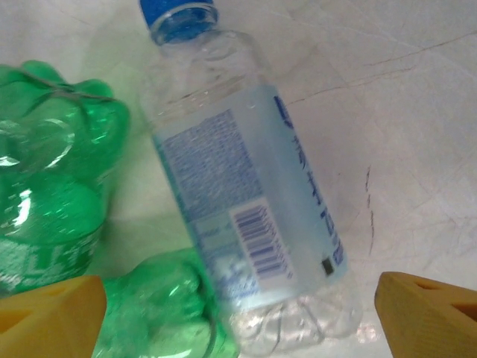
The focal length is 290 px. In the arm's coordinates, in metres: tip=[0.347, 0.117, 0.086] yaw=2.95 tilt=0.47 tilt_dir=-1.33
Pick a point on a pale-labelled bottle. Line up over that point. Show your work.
Pale-labelled bottle: at (246, 224)
Where the gripper would land: (247, 275)
Error right in the image ~ -0.001 m
Error up in the image ~ 0.019 m
Image right, in the arm's axes = (cos(yaw), sin(yaw)) = (cos(2.95), sin(2.95)) = (-0.982, 0.190)
Image up, in the arm's axes = (-sin(yaw), cos(yaw)) = (-0.190, -0.982)
Move = error right * image right + error up * image up = -0.001 * (-0.982, 0.190) + 0.019 * (-0.190, -0.982) = (-0.003, -0.019) m
New position = tip + move = (0.347, 0.117) + (-0.003, -0.019) = (0.344, 0.098) m
Distance to move = sqrt((-0.003)**2 + (-0.019)**2) = 0.019 m
Lined up before the move (within 0.02 m)? 0.019 < 0.02, so yes
